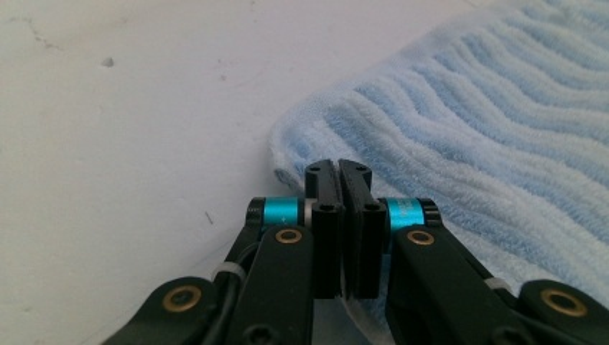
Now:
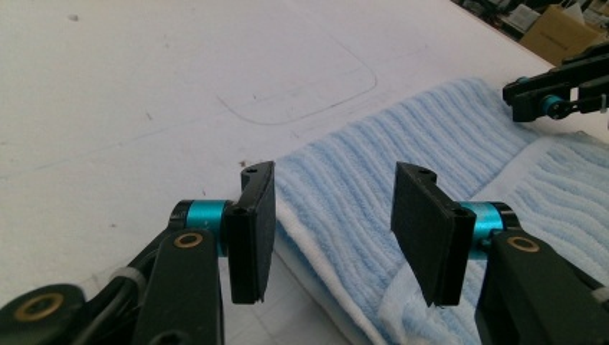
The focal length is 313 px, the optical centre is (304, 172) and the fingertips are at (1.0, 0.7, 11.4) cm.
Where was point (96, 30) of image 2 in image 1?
[135, 75]
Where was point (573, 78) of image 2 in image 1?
out of view
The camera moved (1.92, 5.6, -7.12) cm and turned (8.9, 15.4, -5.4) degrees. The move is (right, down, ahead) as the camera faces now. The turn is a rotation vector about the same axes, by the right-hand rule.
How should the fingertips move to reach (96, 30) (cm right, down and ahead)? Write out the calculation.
In image 1: (135, 75)
Lens distortion: small
Without the rotation = (135, 75) rotated by (-8.9, -15.4, 5.4) degrees = (26, 90)
Shift in x = 26 − 96 = -70 px
Pixels from centre = 26 − 304 = -278 px
Depth = (focal length × move right − pixels from centre × move ahead) / shift = (313 × 1.92 − (-278) × (-7.12)) / (-70) = (600.96 − 1979.36) / (-70) = -1378.4 / (-70) = 19.7 cm
Right of the camera = (x − centre x) × depth / focal length = (96 − 304) × 19.7 / 313 = -13.1 cm
Down from the camera = (y − centre y) × depth / focal length = (30 − 172) × 19.7 / 313 = -8.9 cm
Offset = (right, down, depth) − fingertips = (-13.1, -8.9, 19.7) − (1.0, 0.7, 11.4) = (-14.1, -9.6, 8.3) cm
Is that point where the fingertips would close? no
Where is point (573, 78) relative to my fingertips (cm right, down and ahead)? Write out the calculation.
In image 1: out of view, so can't triangulate
Depth ≈ 25.5 cm
Right of the camera ≈ 22.2 cm
Down from the camera ≈ -7.8 cm
Offset = (right, down, depth) − fingertips = (22.2, -7.8, 25.5) − (1.0, 0.7, 11.4) = (21.2, -8.5, 14.1) cm
Is that point where the fingertips would close? no
